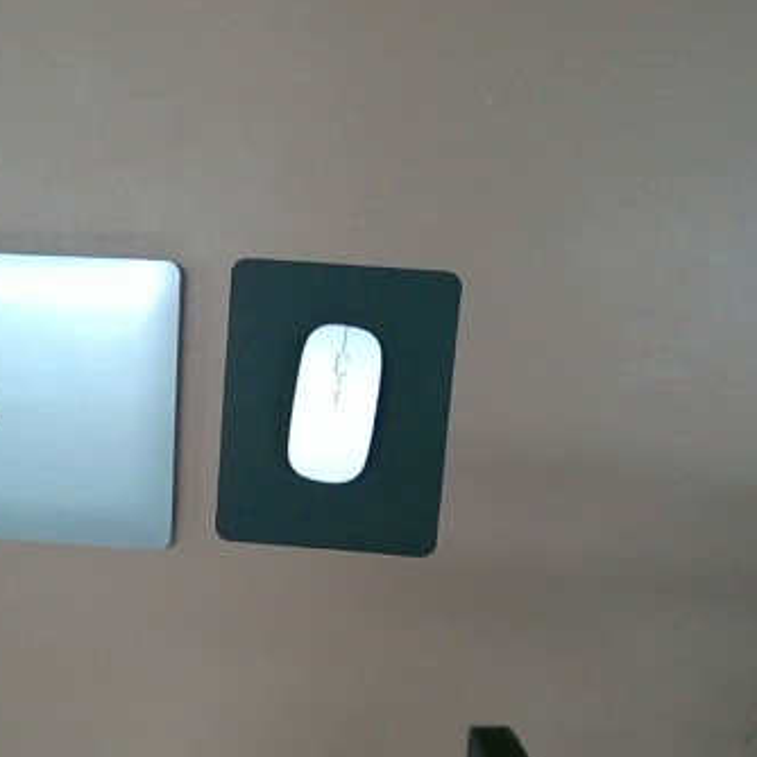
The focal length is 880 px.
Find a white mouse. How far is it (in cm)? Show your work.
Position in the image: (338, 379)
Opposite edges: (321, 482), (348, 326)
Apparent size = √((348 - 321)² + (482 - 326)²) = 158 px
True size ≈ 11.3 cm
Depth = focal length × true size / apparent size = 880 × 11.3 / 158 = 62.9 cm
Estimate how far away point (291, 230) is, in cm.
62.7
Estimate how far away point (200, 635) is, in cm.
67.5
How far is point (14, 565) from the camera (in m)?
0.675
